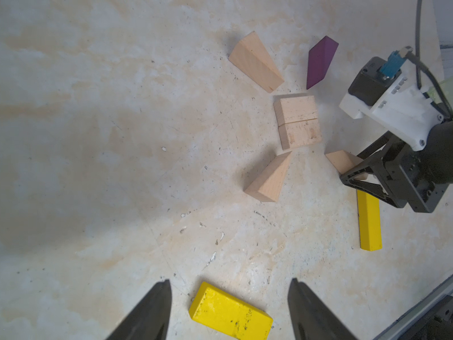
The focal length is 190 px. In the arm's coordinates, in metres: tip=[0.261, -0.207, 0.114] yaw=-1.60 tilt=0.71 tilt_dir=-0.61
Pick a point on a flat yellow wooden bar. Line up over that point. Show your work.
Flat yellow wooden bar: pixel (230, 313)
Going straight down, the gripper lands at: (179, 244)
Offset right in the picture ≈ 0.048 m
Offset up in the picture ≈ -0.064 m
Picture right, in the arm's axes = (cos(yaw), sin(yaw)) = (cos(-1.60), sin(-1.60)) = (-0.029, -1.000)
Picture up, in the arm's axes = (-sin(yaw), cos(yaw)) = (1.000, -0.029)
Move = offset right × picture right + offset up × picture up = 0.048 × (-0.029, -1.000) + (-0.064) × (1.000, -0.029) = (-0.065, -0.046) m
New position = tip + move = (0.261, -0.207) + (-0.065, -0.046) = (0.196, -0.253) m
Length of the move = √((-0.065)² + (-0.046)²) = 0.080 m
Already lined up (within 0.02 m)? 0.080 ≥ 0.02, so no
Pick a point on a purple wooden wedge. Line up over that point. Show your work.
Purple wooden wedge: pixel (320, 61)
Going straight down, the gripper lands at: (179, 244)
Offset right in the picture ≈ 0.176 m
Offset up in the picture ≈ 0.208 m
Picture right, in the arm's axes = (cos(yaw), sin(yaw)) = (cos(-1.60), sin(-1.60)) = (-0.029, -1.000)
Picture up, in the arm's axes = (-sin(yaw), cos(yaw)) = (1.000, -0.029)
Move = offset right × picture right + offset up × picture up = 0.176 × (-0.029, -1.000) + 0.208 × (1.000, -0.029) = (0.203, -0.182) m
New position = tip + move = (0.261, -0.207) + (0.203, -0.182) = (0.464, -0.389) m
Length of the move = √(0.203² + (-0.182)²) = 0.273 m
Already lined up (within 0.02 m)? 0.273 ≥ 0.02, so no
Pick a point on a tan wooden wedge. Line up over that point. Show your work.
Tan wooden wedge: pixel (269, 178)
Going straight down, the gripper lands at: (179, 244)
Offset right in the picture ≈ 0.085 m
Offset up in the picture ≈ 0.061 m
Picture right, in the arm's axes = (cos(yaw), sin(yaw)) = (cos(-1.60), sin(-1.60)) = (-0.029, -1.000)
Picture up, in the arm's axes = (-sin(yaw), cos(yaw)) = (1.000, -0.029)
Move = offset right × picture right + offset up × picture up = 0.085 × (-0.029, -1.000) + 0.061 × (1.000, -0.029) = (0.059, -0.087) m
New position = tip + move = (0.261, -0.207) + (0.059, -0.087) = (0.320, -0.294) m
Length of the move = √(0.059² + (-0.087)²) = 0.105 m
Already lined up (within 0.02 m)? 0.105 ≥ 0.02, so no
